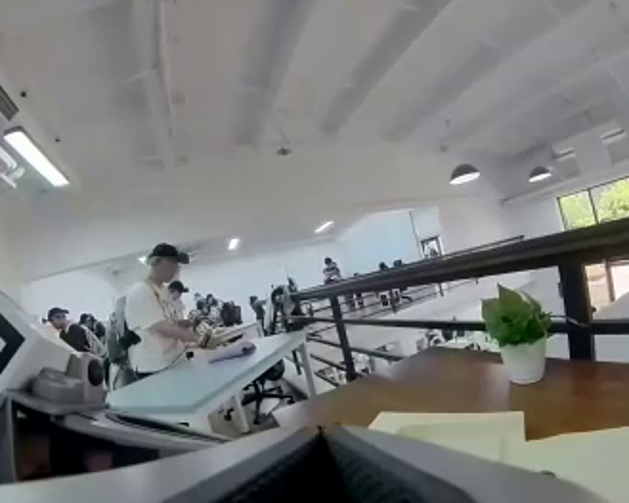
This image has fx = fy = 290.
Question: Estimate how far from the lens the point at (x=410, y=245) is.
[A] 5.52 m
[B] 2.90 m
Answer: A

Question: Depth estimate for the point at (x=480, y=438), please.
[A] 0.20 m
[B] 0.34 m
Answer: B

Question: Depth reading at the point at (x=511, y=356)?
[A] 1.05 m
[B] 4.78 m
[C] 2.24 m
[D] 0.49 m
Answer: D

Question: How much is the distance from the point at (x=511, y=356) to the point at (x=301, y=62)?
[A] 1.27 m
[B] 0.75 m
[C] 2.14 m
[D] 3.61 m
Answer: D

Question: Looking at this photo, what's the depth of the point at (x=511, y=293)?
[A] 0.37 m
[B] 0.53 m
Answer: B

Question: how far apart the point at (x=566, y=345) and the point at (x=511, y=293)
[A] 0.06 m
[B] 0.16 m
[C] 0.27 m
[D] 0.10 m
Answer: C

